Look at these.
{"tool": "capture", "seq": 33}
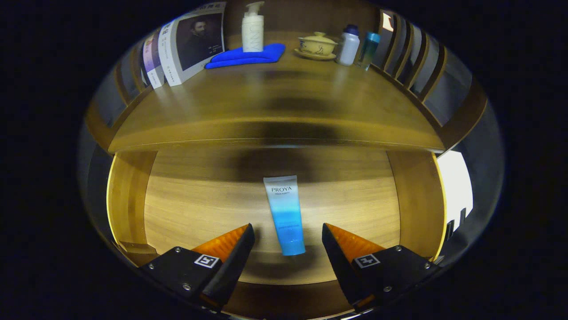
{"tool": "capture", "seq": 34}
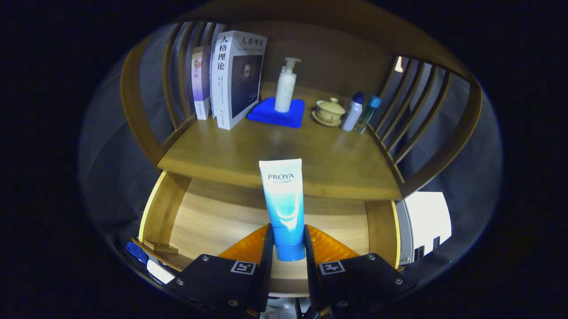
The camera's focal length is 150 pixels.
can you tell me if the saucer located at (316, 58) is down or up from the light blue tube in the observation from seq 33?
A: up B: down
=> A: up
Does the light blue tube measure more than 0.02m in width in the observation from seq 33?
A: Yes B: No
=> A: Yes
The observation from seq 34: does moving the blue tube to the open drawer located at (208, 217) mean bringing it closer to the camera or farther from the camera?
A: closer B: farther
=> B: farther
